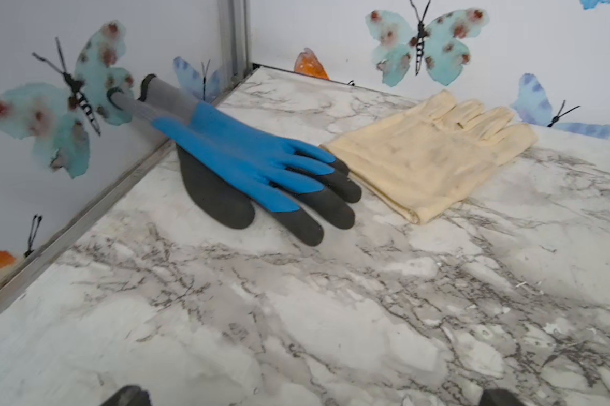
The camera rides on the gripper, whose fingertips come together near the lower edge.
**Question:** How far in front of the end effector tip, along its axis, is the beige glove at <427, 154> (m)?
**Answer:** About 0.286m.

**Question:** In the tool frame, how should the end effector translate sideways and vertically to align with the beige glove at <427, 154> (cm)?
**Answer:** The gripper should go 12.0cm right and 3.1cm down.

